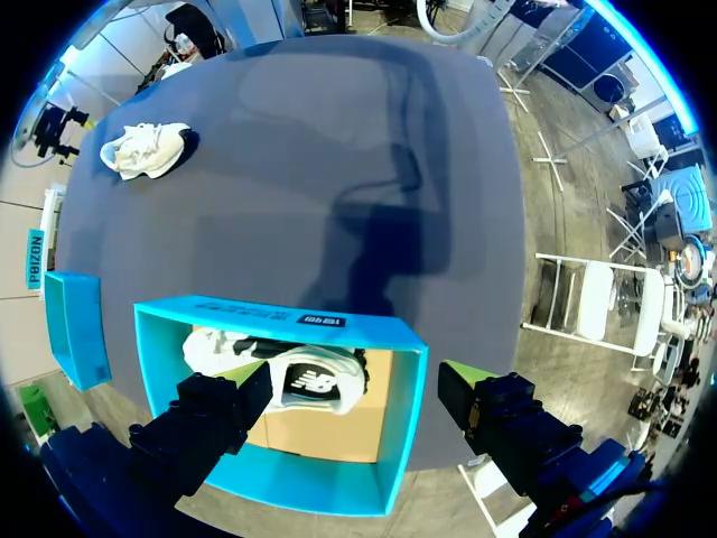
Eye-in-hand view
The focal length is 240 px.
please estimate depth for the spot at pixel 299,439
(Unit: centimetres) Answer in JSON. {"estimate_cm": 35}
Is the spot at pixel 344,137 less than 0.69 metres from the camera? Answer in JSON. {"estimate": true}
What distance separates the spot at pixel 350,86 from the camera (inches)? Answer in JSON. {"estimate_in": 14}
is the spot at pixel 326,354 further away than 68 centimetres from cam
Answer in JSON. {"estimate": false}
